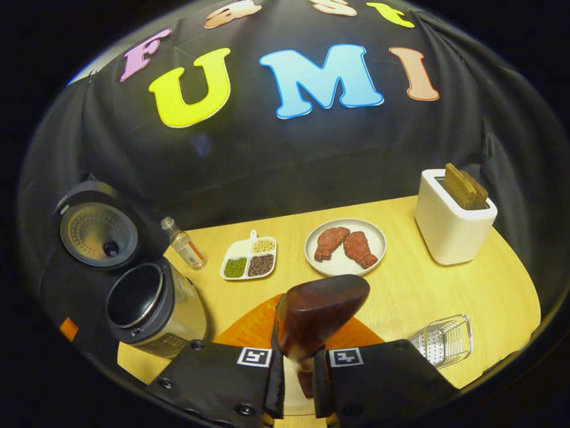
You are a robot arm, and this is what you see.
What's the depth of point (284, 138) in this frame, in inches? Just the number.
22.2
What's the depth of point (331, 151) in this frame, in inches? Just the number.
22.9
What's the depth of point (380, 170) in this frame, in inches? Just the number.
24.2
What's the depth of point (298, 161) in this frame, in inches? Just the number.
23.8
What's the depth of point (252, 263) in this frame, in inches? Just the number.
19.0
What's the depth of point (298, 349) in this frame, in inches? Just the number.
2.7
